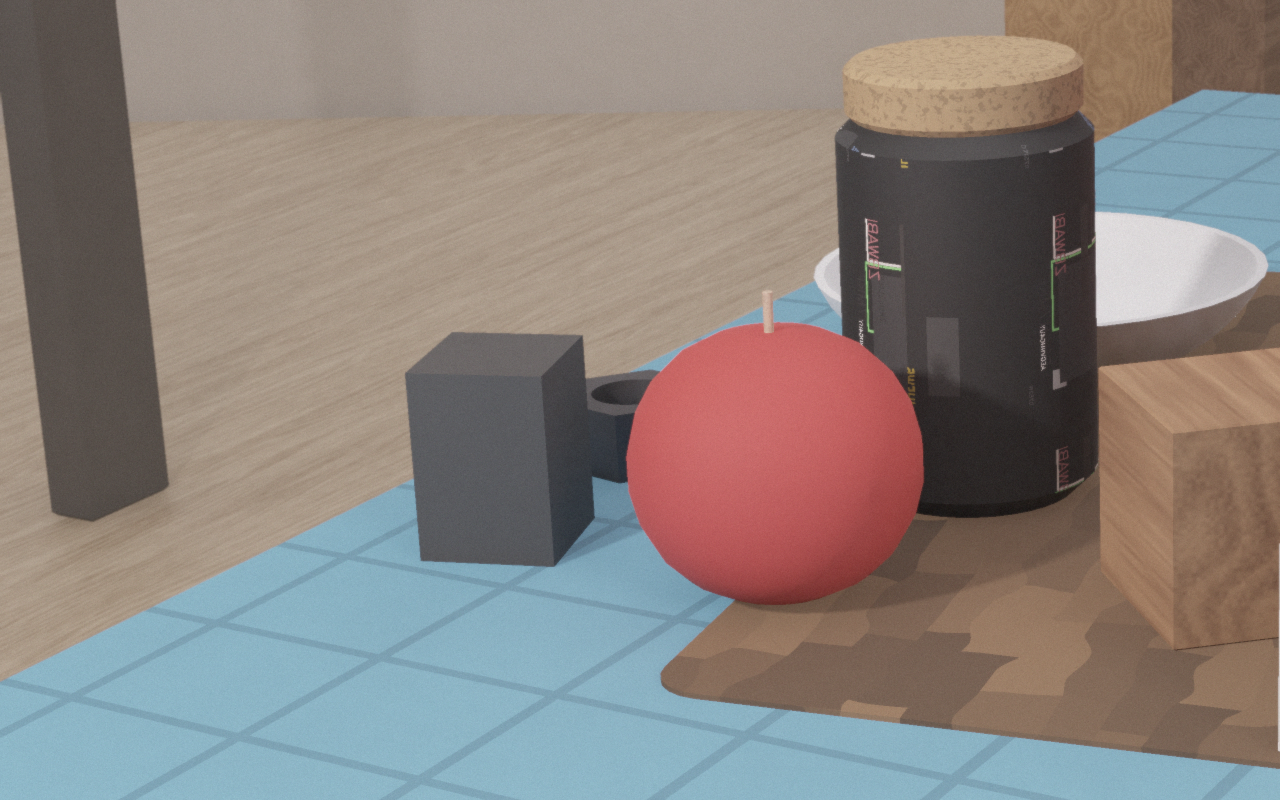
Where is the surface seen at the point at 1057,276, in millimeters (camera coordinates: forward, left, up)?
(783, -109, 32)

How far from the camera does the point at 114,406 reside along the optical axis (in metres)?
2.810

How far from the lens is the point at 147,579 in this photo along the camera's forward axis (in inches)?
104.49

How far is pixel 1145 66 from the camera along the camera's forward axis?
9.512ft

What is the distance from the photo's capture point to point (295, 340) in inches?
132.47

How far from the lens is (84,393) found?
2774 millimetres

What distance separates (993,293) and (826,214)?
3.012 metres

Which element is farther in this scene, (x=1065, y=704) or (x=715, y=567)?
(x=715, y=567)

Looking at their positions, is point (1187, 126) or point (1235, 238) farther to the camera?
point (1187, 126)

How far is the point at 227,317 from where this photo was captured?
11.398 ft

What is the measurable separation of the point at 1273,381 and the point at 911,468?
0.294 feet

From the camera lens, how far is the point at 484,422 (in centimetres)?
78.2

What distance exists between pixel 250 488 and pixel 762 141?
1.500 metres

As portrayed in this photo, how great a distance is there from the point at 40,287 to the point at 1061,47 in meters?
2.065

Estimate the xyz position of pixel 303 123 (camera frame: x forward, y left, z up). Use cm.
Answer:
(449.8, 50.5, 41.5)

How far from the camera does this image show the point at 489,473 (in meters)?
0.786

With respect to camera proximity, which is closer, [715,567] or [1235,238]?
[715,567]

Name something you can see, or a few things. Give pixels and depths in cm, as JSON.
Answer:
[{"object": "block", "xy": [500, 448], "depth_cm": 78.3}]
